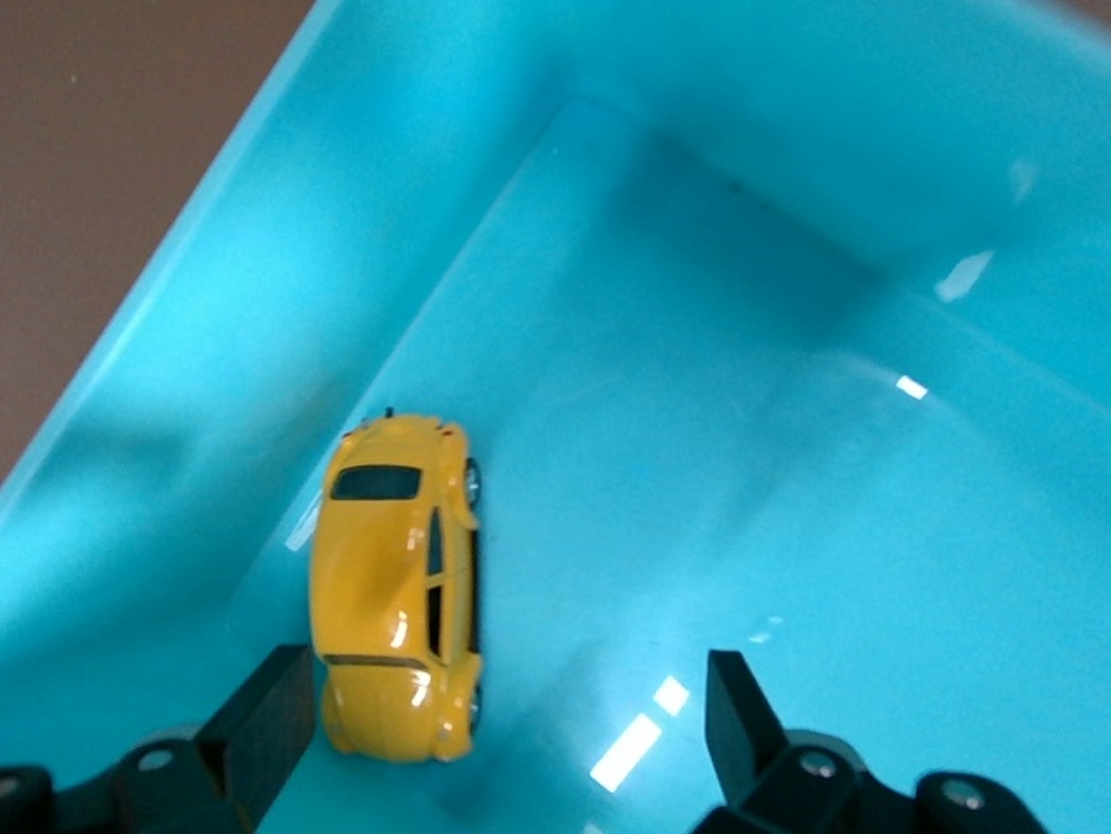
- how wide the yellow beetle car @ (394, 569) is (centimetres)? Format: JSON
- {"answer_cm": 5.0}
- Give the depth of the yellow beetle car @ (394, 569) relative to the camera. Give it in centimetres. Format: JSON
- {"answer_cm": 18.6}
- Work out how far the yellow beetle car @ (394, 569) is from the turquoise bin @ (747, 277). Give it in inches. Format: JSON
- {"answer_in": 5.3}
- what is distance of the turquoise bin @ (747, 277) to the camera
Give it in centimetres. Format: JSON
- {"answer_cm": 20.6}
